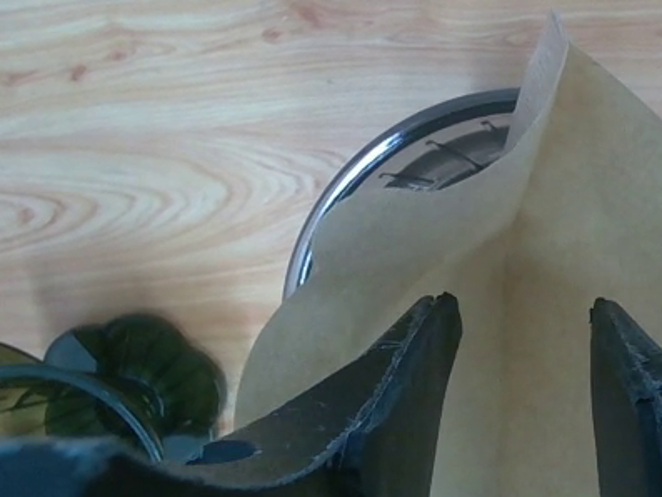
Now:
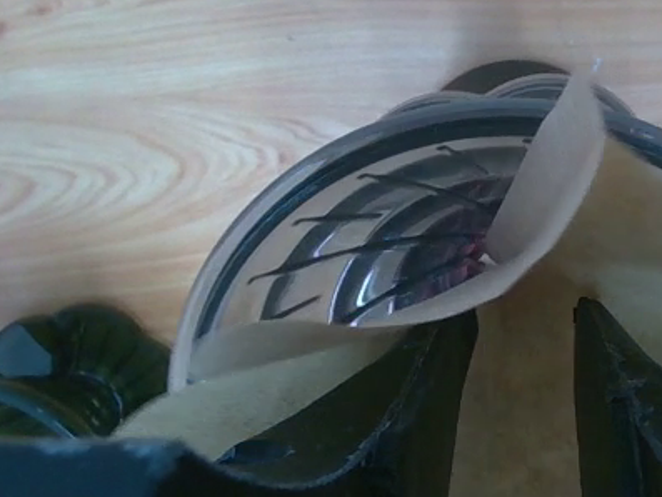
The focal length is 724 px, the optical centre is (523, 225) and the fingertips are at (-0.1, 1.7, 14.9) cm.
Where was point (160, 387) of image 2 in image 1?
[204, 391]
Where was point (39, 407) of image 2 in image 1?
[109, 395]
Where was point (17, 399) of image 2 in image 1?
[92, 386]
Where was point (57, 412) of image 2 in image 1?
[122, 401]
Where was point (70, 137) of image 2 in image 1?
[133, 165]
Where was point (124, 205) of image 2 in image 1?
[175, 226]
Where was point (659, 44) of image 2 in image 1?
[646, 88]
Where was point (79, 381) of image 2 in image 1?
[128, 382]
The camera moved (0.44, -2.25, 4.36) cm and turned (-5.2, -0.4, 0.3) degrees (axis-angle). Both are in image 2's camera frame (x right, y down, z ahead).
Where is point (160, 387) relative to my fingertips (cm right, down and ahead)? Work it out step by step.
Match in image 1: (204, 391)
Lens distortion: small
With the camera's turn undone = (204, 391) rotated by (5.2, 0.4, -0.3) degrees = (216, 324)
Shift in y = 324 - 387 = -63 px
Pixels from centre = 324 - 225 = 99 px
Depth = (focal length * move down - pixels from centre * move ahead) / shift = (724 * (-2.25) - 99 * 4.36) / (-63) = (-1629 - 431.64) / (-63) = -2060.64 / (-63) = 32.7 cm
Right of the camera = (x - centre x) * depth / focal length = (160 - 523) * 32.7 / 724 = -16.4 cm
Down from the camera = (y - centre y) * depth / focal length = (387 - 225) * 32.7 / 724 = 7.3 cm
From the fingertips = (right, down, depth) - fingertips = (-16.4, 7.3, 32.7) - (-0.1, 1.7, 14.9) = (-16.3, 5.6, 17.8) cm
Between the fingers? no
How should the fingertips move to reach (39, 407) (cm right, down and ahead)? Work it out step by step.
Match in image 1: (109, 395)
Lens distortion: small
With the camera's turn undone = (109, 395) rotated by (5.2, 0.4, -0.3) degrees = (123, 329)
Shift in x = 123 - 39 = 84 px
Pixels from centre = 123 - 523 = -400 px
Depth = (focal length * move right - pixels from centre * move ahead) / shift = (724 * 0.44 - (-400) * 4.36) / 84 = (318.56 - (-1744)) / 84 = 2062.56 / 84 = 24.6 cm
Right of the camera ~ -16.7 cm
Down from the camera ~ 6.3 cm
From the fingertips = (right, down, depth) - fingertips = (-16.7, 6.3, 24.6) - (-0.1, 1.7, 14.9) = (-16.6, 4.6, 9.7) cm
Between the fingers? no
